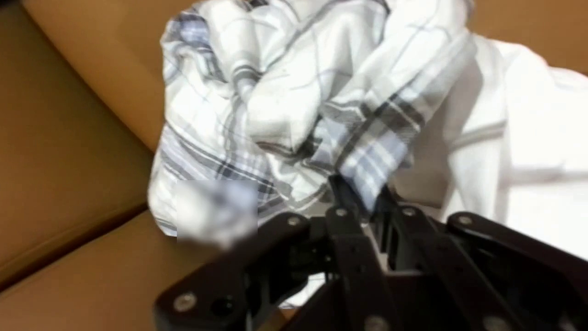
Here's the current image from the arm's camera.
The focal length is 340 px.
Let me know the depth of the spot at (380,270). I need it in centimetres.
8.9
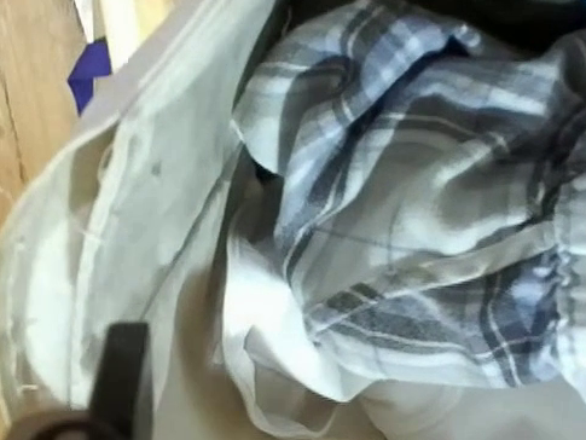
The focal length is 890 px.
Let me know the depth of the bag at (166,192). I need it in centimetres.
23.2
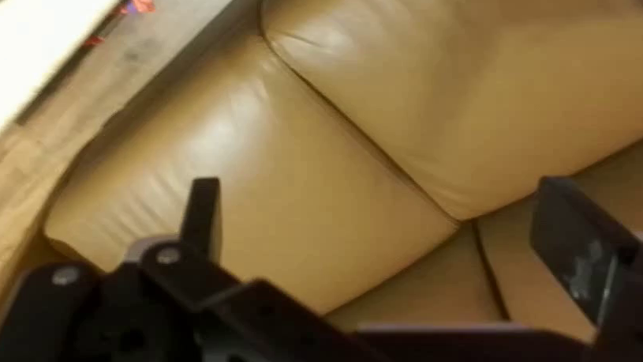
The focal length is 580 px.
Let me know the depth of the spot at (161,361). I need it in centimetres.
11.5
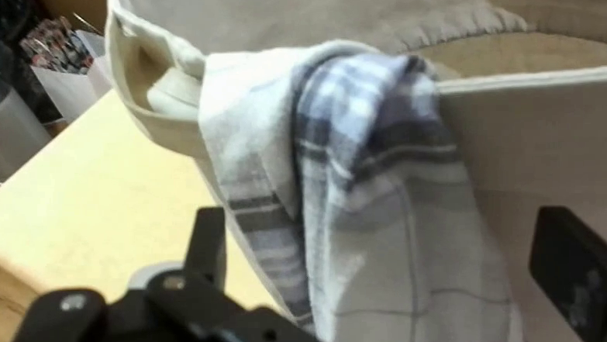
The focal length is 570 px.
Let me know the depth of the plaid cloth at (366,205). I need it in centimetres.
18.6
